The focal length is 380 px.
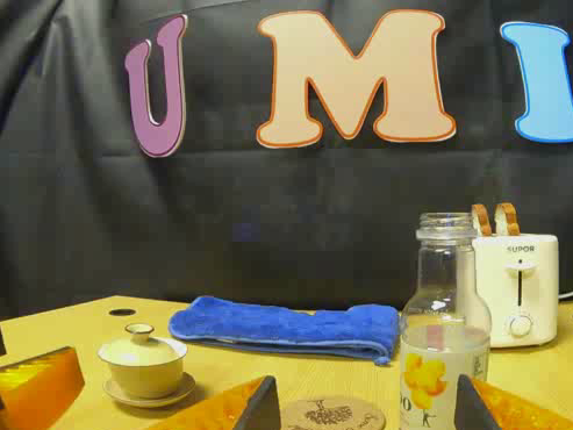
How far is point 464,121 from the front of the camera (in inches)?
25.04

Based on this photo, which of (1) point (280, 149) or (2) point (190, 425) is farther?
(1) point (280, 149)

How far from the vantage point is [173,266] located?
0.823 meters

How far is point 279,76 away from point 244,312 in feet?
1.726

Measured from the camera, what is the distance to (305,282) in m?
0.745

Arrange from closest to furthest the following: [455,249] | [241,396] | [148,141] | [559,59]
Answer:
[241,396] < [455,249] < [559,59] < [148,141]

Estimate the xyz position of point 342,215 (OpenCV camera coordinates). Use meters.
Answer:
(0.108, 0.001, 0.711)

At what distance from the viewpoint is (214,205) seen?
30.62 inches

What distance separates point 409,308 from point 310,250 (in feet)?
1.621

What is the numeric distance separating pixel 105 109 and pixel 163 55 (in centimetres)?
22.6

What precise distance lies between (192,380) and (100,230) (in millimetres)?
650

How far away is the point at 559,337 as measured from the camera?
428 mm

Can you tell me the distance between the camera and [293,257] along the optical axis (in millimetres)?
745

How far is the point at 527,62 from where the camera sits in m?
0.592

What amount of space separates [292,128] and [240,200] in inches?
7.70

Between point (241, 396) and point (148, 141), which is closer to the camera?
point (241, 396)

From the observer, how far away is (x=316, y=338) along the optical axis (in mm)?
496

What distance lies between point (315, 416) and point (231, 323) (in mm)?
259

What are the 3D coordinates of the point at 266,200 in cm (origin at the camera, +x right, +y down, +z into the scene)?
(-4.1, -3.3, 74.7)

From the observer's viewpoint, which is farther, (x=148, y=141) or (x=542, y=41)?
(x=148, y=141)

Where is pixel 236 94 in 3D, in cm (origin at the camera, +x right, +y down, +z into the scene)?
(-11.6, -28.7, 75.2)

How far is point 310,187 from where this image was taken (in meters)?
0.724

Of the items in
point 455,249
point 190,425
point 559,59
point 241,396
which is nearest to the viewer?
point 190,425
